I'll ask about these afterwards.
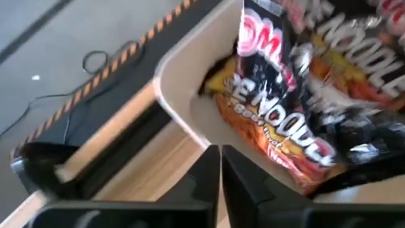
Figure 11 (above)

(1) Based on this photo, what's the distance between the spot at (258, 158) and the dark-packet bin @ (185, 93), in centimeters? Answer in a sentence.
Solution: Measured point to point, the spot at (258, 158) and the dark-packet bin @ (185, 93) are 6.4 cm apart.
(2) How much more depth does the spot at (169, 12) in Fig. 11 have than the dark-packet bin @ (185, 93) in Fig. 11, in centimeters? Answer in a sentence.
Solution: Relative to the dark-packet bin @ (185, 93) in Fig. 11, the spot at (169, 12) in Fig. 11 is further back by 107.4 cm.
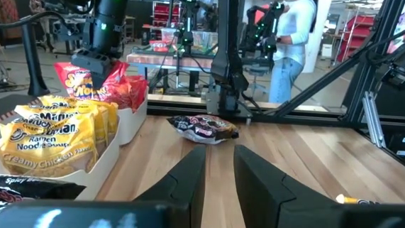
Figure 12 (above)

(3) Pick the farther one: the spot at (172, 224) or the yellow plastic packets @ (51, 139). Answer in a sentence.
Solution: Seen from the camera, of the spot at (172, 224) and the yellow plastic packets @ (51, 139) the further one is the yellow plastic packets @ (51, 139).
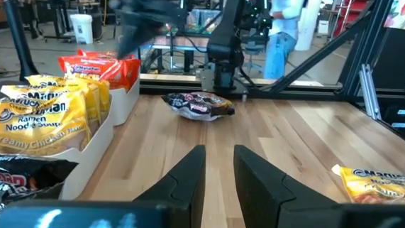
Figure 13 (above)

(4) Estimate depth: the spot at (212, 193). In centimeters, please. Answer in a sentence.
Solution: The distance from the camera to the spot at (212, 193) is 31.9 cm.
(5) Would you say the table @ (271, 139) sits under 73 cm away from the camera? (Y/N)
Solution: Y
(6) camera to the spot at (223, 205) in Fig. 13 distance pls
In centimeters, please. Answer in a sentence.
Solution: Along the camera's viewing axis, the spot at (223, 205) in Fig. 13 is 30.2 cm out.
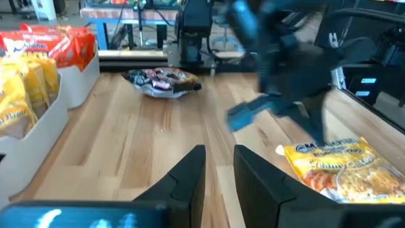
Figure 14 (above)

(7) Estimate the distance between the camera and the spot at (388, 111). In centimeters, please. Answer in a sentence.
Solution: From the lens, the spot at (388, 111) is about 210.9 cm away.
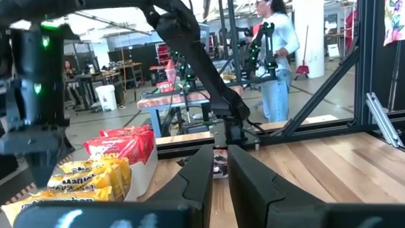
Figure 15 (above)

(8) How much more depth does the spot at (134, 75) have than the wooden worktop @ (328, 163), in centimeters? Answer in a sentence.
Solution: The front-to-back separation from the wooden worktop @ (328, 163) back to the spot at (134, 75) is 442.4 cm.
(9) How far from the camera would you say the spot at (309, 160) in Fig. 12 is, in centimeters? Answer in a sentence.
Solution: Along the camera's viewing axis, the spot at (309, 160) in Fig. 12 is 47.8 cm out.
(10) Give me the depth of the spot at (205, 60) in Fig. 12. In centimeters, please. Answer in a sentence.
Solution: Looking through the camera, the spot at (205, 60) in Fig. 12 is about 160.0 cm away.
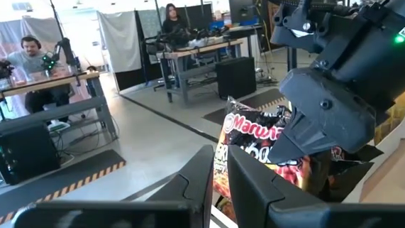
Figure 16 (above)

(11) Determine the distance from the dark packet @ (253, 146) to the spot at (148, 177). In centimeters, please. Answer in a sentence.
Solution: In the real scene, the dark packet @ (253, 146) and the spot at (148, 177) are separated by 196.5 cm, point to point.
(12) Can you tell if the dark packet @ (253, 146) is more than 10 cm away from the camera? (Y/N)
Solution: Y
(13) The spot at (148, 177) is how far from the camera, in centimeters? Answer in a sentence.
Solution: Seen from the camera, the spot at (148, 177) lies at a depth of 203.2 cm.
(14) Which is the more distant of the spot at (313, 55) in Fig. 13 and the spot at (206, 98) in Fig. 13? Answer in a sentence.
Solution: Out of the spot at (313, 55) in Fig. 13 and the spot at (206, 98) in Fig. 13, the one further from the camera is the spot at (313, 55) in Fig. 13.
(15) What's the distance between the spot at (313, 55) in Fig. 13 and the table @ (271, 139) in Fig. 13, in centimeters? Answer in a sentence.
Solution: The direct distance between the spot at (313, 55) in Fig. 13 and the table @ (271, 139) in Fig. 13 works out to 30.0 cm.
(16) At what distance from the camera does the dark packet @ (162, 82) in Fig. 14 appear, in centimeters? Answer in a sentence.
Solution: The range from the camera to the dark packet @ (162, 82) in Fig. 14 is 43.6 cm.
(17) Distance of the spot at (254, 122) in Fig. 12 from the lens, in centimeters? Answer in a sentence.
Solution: From the lens, the spot at (254, 122) in Fig. 12 is about 64.5 cm away.
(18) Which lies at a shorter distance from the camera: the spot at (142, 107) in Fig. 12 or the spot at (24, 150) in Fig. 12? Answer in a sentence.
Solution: Out of the spot at (142, 107) in Fig. 12 and the spot at (24, 150) in Fig. 12, closest to the camera is the spot at (24, 150) in Fig. 12.
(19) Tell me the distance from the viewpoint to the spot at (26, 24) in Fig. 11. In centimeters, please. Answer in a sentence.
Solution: The distance from the camera to the spot at (26, 24) in Fig. 11 is 131.2 cm.
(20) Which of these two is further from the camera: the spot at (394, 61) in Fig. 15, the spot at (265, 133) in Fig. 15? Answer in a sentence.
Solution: Measured from the camera, the farther of the spot at (394, 61) in Fig. 15 and the spot at (265, 133) in Fig. 15 is the spot at (394, 61) in Fig. 15.
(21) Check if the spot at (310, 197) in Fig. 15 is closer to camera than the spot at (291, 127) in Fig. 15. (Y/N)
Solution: Y
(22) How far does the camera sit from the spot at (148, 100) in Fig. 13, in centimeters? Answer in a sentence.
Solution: The distance from the camera to the spot at (148, 100) in Fig. 13 comes out to 59.2 cm.
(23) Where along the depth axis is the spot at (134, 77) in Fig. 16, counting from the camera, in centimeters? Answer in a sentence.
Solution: From the lens, the spot at (134, 77) in Fig. 16 is about 455.3 cm away.
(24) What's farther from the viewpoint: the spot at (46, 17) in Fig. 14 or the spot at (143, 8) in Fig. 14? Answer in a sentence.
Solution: Between the spot at (143, 8) in Fig. 14 and the spot at (46, 17) in Fig. 14, the one that lies farther from the camera is the spot at (46, 17) in Fig. 14.
